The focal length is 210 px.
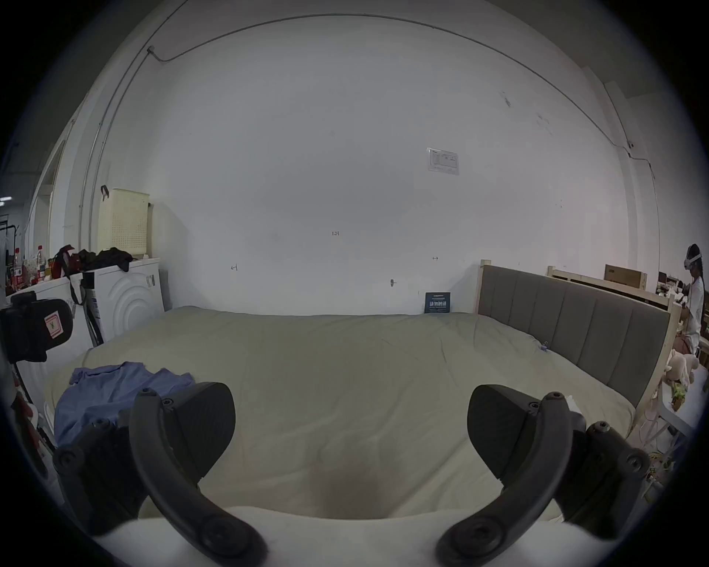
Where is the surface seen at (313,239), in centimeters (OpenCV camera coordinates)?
(-23.6, -25.4, 117.7)

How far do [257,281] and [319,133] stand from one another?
99.7 cm

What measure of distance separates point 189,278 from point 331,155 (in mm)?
1238

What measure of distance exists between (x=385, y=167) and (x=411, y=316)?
2.947ft

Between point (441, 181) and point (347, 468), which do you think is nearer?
point (347, 468)

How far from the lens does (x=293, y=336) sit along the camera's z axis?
857 mm

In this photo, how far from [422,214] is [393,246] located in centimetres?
27.1

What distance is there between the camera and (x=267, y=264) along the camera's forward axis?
118.5 cm

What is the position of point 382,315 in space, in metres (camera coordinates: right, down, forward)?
(0.160, 0.181, 1.176)

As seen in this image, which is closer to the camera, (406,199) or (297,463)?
(297,463)

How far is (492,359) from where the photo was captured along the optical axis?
62.8cm

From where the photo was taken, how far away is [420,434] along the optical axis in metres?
0.371

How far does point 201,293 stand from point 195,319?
326mm

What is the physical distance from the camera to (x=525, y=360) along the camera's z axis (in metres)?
0.565

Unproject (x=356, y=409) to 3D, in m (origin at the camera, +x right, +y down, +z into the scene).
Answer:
(0.006, 0.308, 0.458)

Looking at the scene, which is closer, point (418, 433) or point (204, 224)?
point (418, 433)

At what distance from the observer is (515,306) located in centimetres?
84.6

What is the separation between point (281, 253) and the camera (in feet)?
3.870

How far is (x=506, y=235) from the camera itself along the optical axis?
1.234 metres

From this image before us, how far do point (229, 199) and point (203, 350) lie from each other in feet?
3.059

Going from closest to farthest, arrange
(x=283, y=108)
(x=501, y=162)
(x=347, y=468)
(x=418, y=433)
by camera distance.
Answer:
1. (x=347, y=468)
2. (x=418, y=433)
3. (x=283, y=108)
4. (x=501, y=162)

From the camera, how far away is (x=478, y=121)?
1.072 metres

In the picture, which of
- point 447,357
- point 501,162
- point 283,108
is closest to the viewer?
point 447,357
